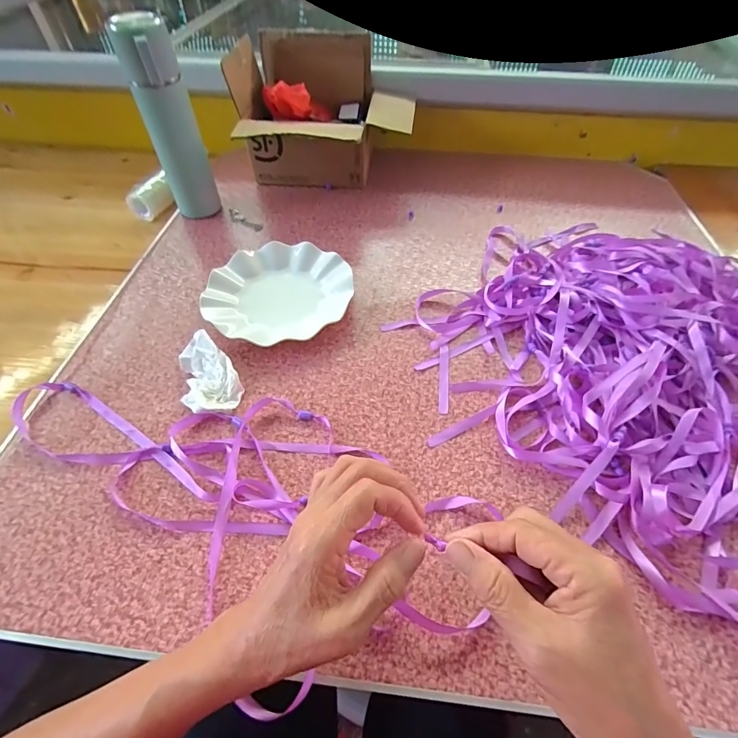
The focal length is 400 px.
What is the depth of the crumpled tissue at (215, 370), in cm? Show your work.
Edges: (203, 329), (203, 412)
Physical size ≈ 9.0 cm
Size in pixels = 412 - 329 = 83 px
Depth = focal length · physical size / size in pixels = 400 · 9.0 / 83 = 43.4 cm
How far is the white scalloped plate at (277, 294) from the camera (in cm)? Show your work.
Edges: (199, 308), (353, 282)
Physical size ≈ 20.3 cm
Size in pixels = √((353 - 199)² + (308 - 282)²) = 156 px
Depth = focal length · physical size / size in pixels = 400 · 20.3 / 156 = 52.1 cm
